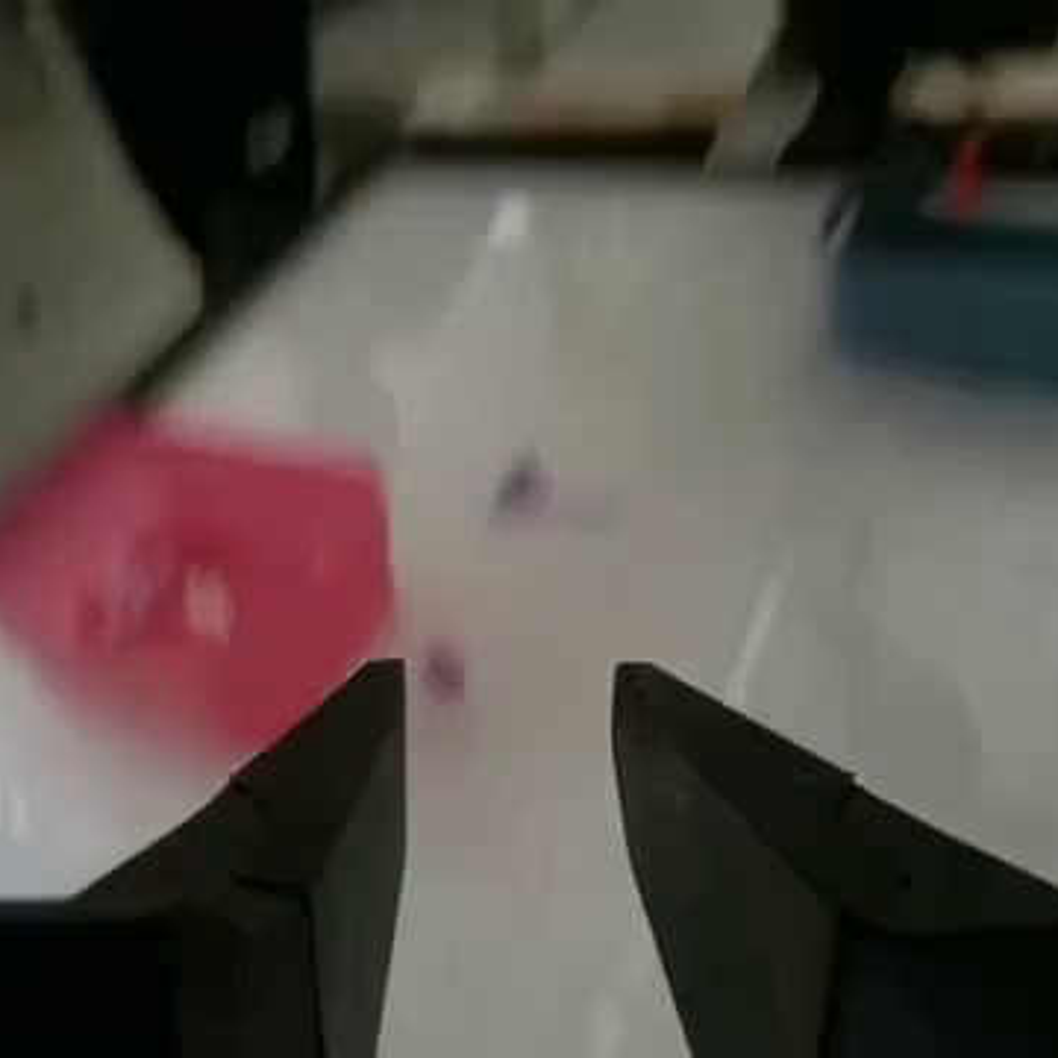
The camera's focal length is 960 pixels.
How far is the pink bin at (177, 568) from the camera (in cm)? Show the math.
Real span ~ 19.4 cm
Edge pixels: (2, 514), (380, 626)
Apparent span = sqrt((380 - 2)**2 + (626 - 514)**2) = 394 px
Distance from the camera = focal length * real span / apparent span = 960 * 19.4 / 394 = 47.3 cm
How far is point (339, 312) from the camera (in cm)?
63.6
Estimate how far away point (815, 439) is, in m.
0.459
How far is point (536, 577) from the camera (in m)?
0.436
